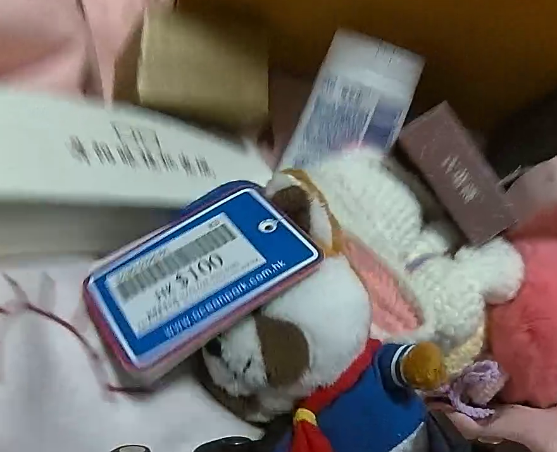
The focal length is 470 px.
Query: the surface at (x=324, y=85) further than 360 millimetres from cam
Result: nope
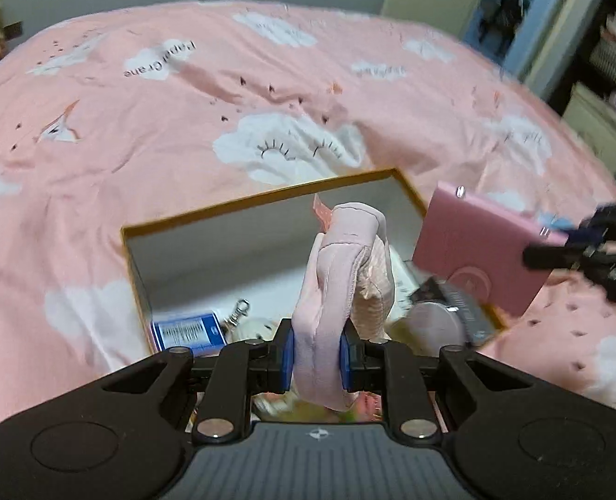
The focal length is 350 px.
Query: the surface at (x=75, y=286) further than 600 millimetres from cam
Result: nope
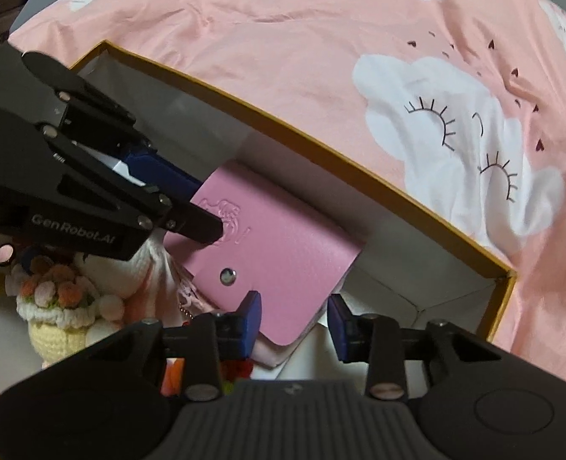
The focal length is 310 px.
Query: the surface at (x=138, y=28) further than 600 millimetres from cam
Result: nope
